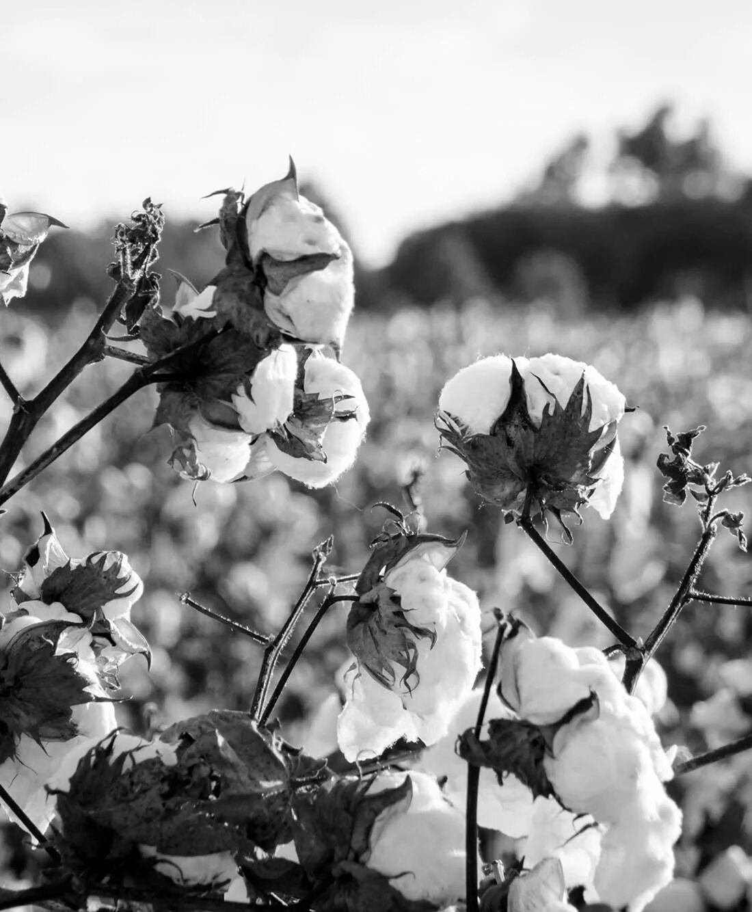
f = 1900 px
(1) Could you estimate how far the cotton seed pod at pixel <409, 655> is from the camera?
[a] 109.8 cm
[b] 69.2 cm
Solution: b
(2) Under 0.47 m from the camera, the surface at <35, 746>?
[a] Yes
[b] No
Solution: b
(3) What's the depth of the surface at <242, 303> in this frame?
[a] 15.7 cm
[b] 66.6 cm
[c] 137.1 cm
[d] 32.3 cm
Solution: b
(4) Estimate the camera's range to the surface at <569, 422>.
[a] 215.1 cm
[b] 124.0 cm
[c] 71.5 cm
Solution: c
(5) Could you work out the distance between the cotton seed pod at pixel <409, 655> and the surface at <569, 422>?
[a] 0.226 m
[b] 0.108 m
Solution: b
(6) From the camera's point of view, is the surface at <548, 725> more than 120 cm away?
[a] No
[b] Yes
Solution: a
